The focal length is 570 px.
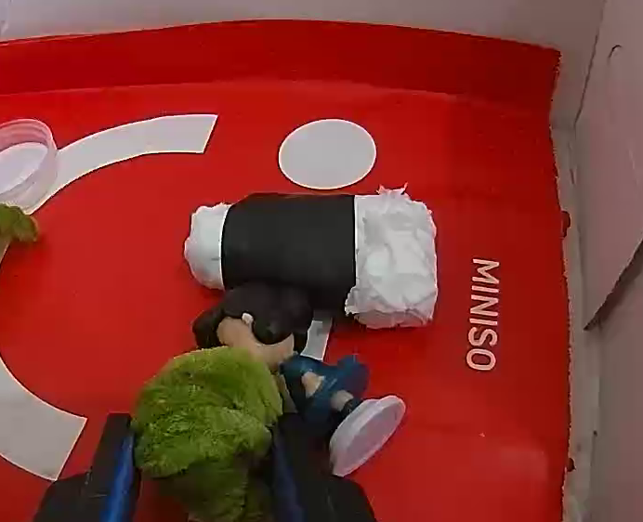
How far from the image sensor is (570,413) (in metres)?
0.122

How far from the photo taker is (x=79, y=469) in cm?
11.7

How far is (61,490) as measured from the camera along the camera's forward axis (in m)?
0.081

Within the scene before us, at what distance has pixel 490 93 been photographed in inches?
7.00

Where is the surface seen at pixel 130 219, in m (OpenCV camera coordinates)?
(-0.056, -0.013, 0.163)

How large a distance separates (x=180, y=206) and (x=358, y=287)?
2.62 inches

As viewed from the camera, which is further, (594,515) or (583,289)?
(583,289)

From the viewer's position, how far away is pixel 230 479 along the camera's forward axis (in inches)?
3.88

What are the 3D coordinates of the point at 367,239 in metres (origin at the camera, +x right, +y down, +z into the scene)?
(0.011, -0.005, 0.132)

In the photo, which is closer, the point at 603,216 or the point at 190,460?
the point at 190,460

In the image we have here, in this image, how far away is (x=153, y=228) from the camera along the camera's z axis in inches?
6.32

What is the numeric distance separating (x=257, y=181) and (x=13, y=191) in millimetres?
81

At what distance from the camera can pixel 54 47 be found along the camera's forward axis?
189mm

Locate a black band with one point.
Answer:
(309, 256)

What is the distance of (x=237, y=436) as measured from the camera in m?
0.099

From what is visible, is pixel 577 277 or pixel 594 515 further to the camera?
pixel 577 277

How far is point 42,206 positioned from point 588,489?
0.573ft

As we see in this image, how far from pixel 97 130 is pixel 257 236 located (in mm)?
93
